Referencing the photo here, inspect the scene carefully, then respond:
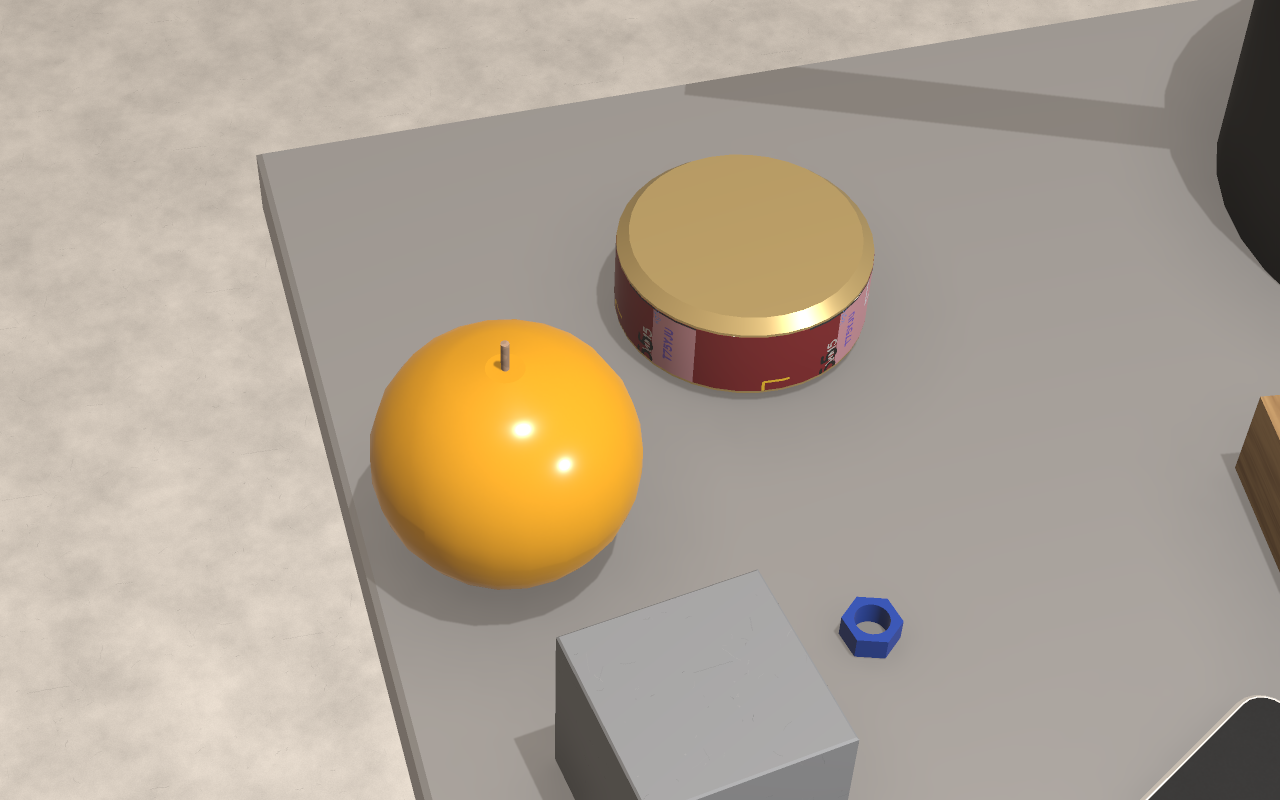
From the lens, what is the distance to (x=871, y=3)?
2.371 meters

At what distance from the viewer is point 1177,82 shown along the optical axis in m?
0.845

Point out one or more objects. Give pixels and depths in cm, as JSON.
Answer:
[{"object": "can", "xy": [742, 273], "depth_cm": 71.9}]

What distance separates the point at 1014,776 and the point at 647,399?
0.576ft

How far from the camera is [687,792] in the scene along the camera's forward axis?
56.0cm

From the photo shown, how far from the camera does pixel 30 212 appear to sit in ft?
6.942

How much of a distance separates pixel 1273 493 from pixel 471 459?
0.251 metres

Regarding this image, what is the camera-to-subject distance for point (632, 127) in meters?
0.817

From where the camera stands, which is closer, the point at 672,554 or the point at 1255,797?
the point at 1255,797

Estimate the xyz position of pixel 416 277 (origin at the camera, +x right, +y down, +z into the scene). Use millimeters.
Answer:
(-76, -42, 762)

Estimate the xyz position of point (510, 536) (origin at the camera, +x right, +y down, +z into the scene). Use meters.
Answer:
(-0.036, 0.038, 0.629)

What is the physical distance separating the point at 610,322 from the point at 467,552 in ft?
0.463

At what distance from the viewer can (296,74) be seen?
2263 mm

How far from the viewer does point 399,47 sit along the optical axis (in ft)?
7.535

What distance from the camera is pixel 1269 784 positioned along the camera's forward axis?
2.059ft

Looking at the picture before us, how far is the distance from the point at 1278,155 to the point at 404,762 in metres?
1.110

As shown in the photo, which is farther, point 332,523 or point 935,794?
point 332,523

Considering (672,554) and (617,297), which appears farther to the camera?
(617,297)
